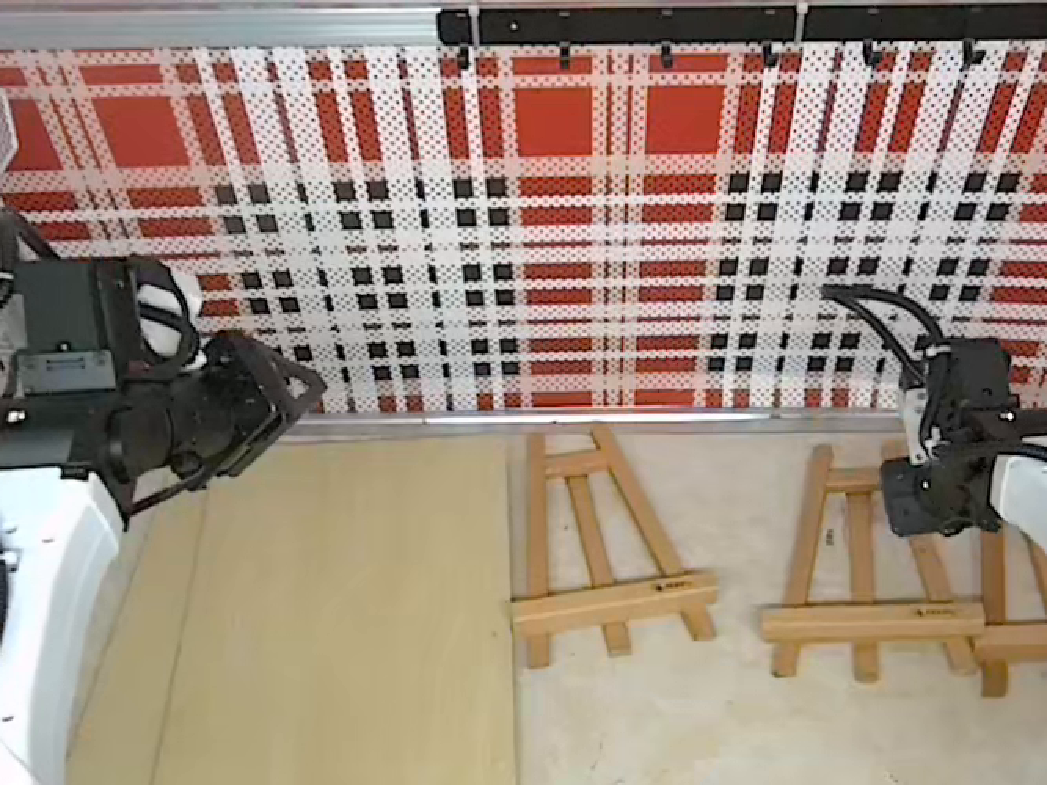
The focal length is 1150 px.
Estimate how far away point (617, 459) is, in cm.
118.5
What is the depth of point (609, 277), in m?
1.154
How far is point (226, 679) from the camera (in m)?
1.011
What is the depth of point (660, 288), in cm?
116.3
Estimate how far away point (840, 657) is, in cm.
105.4
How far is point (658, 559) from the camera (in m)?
1.114
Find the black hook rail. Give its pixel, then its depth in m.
(661, 33), 0.901 m
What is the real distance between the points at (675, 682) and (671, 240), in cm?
42.7
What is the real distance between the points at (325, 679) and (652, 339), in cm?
49.7
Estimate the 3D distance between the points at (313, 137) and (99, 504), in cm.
56.1
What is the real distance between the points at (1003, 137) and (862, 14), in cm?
21.9
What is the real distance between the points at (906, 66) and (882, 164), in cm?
9.6
